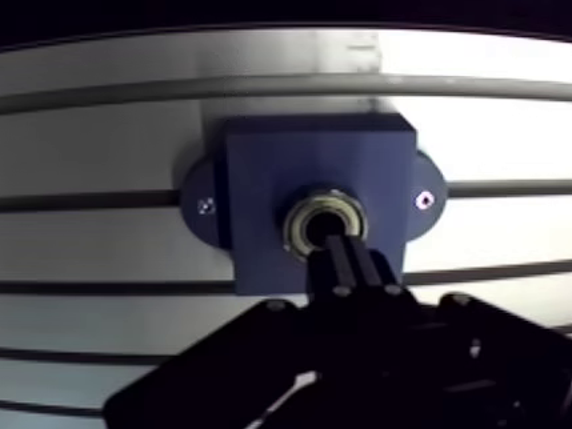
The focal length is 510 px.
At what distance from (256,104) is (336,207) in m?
0.054

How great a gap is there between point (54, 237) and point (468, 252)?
208mm

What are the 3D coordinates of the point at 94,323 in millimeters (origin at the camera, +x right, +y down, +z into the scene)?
(-103, 59, 258)

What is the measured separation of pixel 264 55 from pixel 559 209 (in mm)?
171

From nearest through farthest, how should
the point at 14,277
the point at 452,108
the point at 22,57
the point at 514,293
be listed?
the point at 22,57 → the point at 452,108 → the point at 14,277 → the point at 514,293

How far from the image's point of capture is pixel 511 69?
0.208m

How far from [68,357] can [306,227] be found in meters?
0.173

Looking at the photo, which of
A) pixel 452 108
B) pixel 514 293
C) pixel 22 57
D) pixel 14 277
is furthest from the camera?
pixel 514 293

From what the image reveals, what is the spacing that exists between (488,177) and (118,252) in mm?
182

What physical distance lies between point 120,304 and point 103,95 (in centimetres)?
10.9

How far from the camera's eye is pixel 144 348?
0.267 metres

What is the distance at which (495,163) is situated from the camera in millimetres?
228

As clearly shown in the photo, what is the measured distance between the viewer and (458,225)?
24.3 centimetres

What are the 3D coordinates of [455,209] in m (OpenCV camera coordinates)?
(0.082, -0.002, 0.239)

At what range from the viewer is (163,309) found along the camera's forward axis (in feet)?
0.839

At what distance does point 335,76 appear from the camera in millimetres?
210

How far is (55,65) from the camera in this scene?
19.5 centimetres

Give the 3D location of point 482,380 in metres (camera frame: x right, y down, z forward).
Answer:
(0.040, 0.033, 0.094)

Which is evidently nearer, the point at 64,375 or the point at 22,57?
the point at 22,57

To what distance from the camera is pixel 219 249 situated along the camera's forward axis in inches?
9.48

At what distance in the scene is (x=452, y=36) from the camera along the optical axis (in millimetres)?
200

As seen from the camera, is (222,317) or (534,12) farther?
(222,317)

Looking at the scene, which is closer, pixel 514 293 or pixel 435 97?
pixel 435 97
